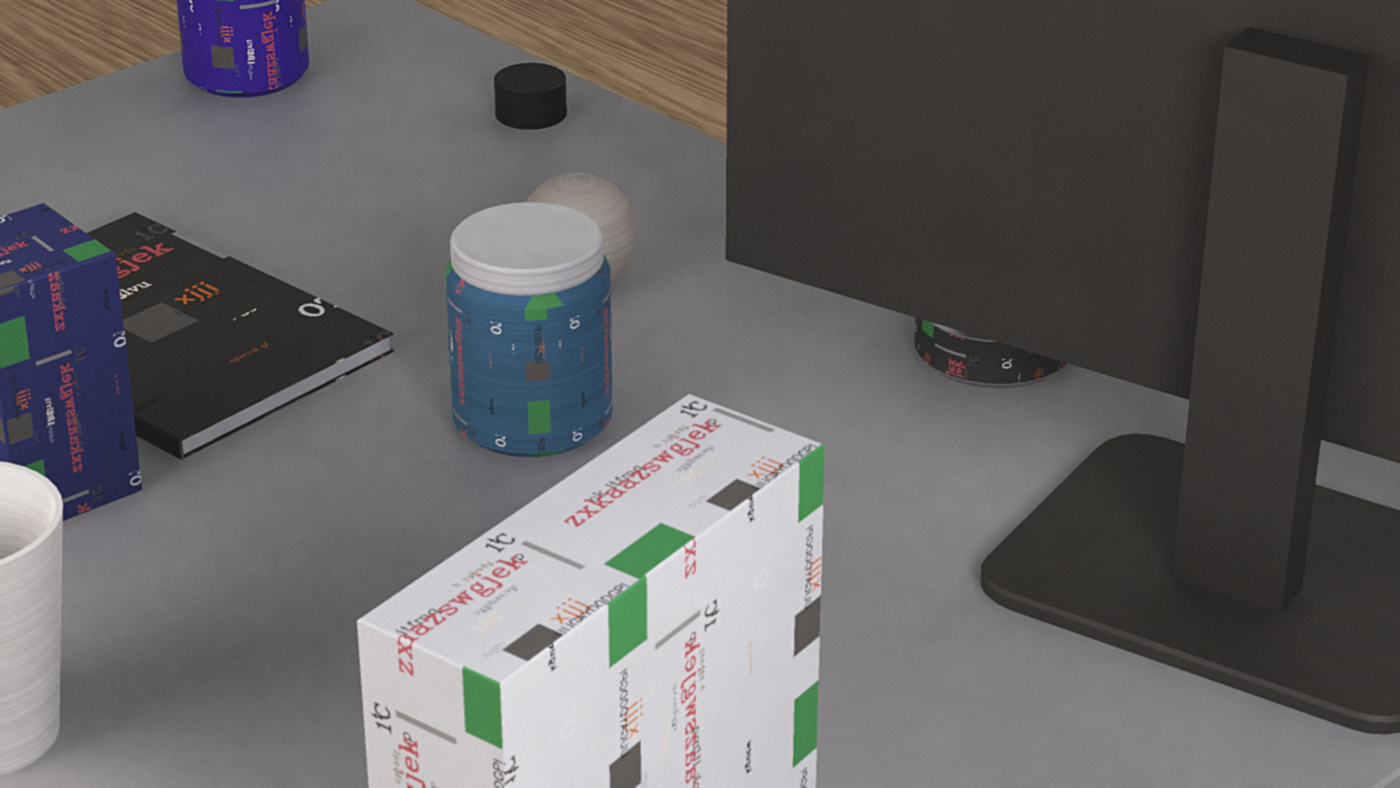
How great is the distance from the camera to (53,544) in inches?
48.13

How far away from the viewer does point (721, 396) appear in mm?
1537

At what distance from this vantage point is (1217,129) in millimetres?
1256

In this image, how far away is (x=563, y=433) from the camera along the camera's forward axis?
4.838 feet

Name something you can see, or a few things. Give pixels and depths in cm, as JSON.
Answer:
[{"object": "jar", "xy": [529, 329], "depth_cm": 144.0}]

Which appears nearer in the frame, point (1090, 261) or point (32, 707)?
point (32, 707)

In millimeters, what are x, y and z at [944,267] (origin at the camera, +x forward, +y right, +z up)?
(1402, 117, 61)

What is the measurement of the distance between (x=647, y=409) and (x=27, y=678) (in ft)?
1.315

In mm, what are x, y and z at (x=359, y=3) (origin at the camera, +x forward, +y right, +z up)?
(1991, -232, 266)

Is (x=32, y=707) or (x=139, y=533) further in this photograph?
(x=139, y=533)

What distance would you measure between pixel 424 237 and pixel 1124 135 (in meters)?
0.516

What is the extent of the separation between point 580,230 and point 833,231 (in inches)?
5.10

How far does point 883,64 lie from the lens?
1371 mm

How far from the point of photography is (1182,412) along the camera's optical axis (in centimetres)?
152.3

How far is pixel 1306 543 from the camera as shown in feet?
4.433

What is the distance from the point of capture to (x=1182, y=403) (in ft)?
5.023

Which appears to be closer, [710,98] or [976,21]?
[976,21]

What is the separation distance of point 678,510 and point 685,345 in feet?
1.875
